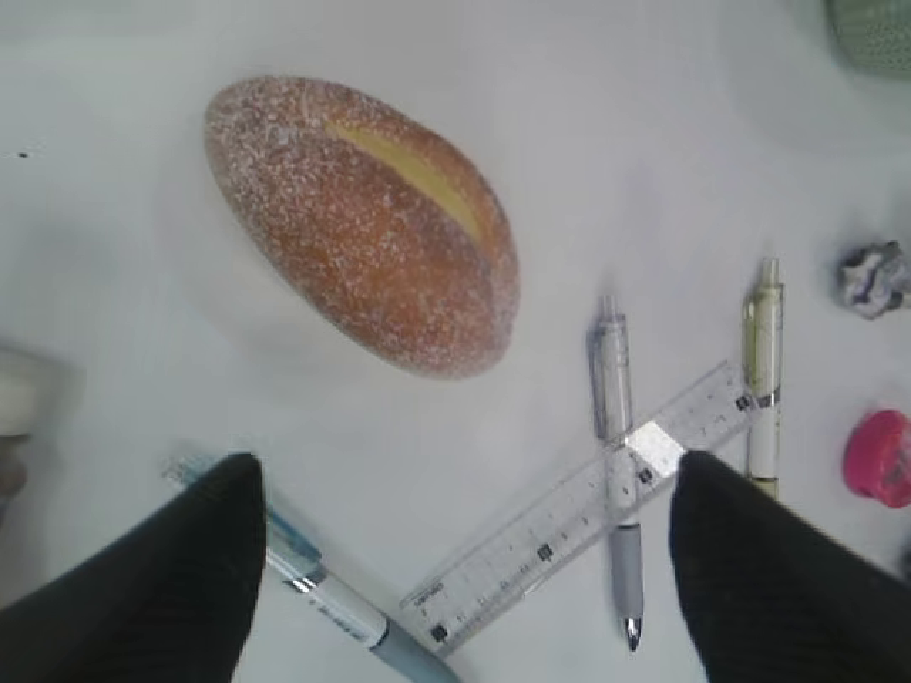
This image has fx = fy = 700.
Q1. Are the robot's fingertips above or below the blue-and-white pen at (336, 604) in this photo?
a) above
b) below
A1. a) above

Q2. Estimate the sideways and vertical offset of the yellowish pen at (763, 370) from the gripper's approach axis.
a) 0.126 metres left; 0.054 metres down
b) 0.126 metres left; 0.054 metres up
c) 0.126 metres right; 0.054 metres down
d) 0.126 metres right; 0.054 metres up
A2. c) 0.126 metres right; 0.054 metres down

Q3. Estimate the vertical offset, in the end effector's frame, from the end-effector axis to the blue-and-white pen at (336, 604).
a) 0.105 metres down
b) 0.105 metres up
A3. a) 0.105 metres down

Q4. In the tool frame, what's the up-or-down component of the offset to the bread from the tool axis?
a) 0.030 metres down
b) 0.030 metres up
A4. b) 0.030 metres up

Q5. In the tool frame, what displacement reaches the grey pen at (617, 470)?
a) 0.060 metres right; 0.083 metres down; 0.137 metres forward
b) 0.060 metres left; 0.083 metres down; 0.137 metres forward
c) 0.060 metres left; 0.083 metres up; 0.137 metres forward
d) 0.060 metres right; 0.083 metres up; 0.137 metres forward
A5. a) 0.060 metres right; 0.083 metres down; 0.137 metres forward

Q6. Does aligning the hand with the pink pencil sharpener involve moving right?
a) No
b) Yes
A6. b) Yes

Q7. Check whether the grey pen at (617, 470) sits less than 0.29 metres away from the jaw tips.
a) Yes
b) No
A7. a) Yes

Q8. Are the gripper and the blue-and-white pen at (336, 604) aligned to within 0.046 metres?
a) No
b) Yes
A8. a) No

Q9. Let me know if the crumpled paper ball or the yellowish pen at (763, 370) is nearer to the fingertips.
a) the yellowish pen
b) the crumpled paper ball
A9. a) the yellowish pen

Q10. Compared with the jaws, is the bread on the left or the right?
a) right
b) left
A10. b) left

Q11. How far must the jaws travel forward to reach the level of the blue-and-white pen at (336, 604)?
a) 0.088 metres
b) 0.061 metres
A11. a) 0.088 metres

